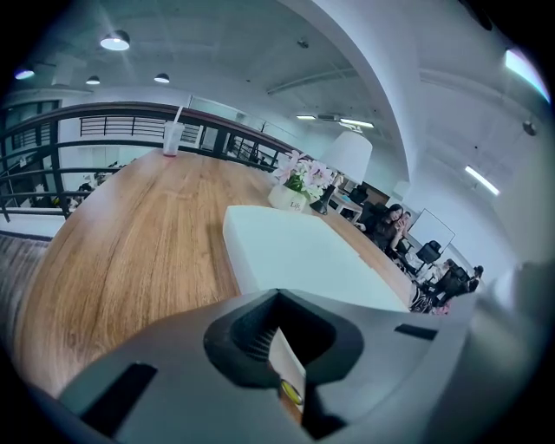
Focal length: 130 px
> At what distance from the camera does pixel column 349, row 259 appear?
It's about 212 millimetres away.
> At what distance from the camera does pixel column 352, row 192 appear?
It's about 2523 millimetres away.
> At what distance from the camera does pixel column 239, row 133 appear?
It's about 737 millimetres away.
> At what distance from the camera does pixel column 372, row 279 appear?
It's about 186 millimetres away.
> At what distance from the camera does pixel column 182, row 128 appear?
It's about 427 millimetres away.
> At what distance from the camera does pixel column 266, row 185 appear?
It's about 612 millimetres away.
